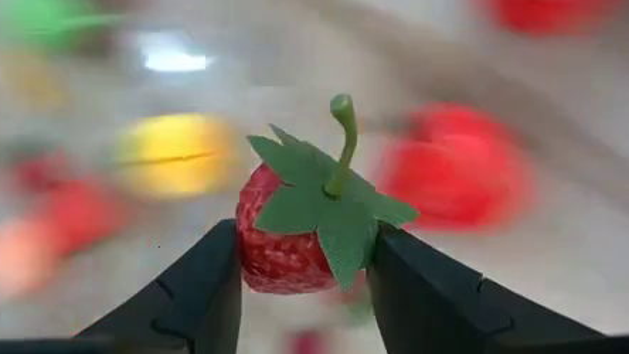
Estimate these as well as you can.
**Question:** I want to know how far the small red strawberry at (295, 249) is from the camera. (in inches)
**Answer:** Roughly 4 in

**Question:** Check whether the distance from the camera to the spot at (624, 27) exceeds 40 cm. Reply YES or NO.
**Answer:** NO

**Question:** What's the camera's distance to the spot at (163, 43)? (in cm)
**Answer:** Roughly 30 cm

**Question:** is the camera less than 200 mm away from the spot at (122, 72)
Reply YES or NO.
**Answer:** NO

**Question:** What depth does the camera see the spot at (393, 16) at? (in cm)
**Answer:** Roughly 25 cm

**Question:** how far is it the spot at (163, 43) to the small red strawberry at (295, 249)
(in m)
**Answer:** Roughly 0.26 m

